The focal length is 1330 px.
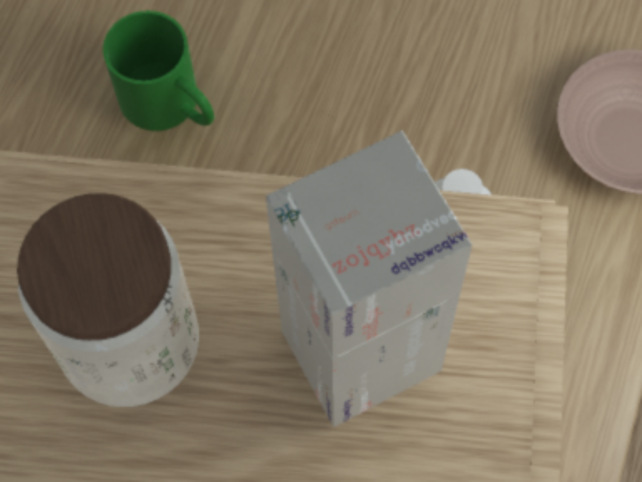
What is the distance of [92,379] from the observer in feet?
2.440

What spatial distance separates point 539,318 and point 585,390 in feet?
0.977

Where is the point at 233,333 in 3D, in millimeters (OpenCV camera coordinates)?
(-54, 57, 817)

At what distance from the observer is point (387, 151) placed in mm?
636

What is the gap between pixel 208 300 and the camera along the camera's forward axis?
2.706 feet

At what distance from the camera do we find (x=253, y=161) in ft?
3.857

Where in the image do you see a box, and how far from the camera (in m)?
(366, 275), 0.612 m

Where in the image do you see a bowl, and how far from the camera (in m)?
(637,121), 1.182 m

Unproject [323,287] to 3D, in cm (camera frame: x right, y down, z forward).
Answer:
(0.1, 2.1, 61.0)

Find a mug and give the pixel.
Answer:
(151,57)

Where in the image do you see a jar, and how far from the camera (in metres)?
[109, 298], 0.683 metres

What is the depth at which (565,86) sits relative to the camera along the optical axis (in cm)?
115.6

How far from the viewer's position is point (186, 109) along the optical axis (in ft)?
3.831

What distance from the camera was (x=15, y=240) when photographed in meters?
0.842

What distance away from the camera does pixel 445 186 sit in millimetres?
985
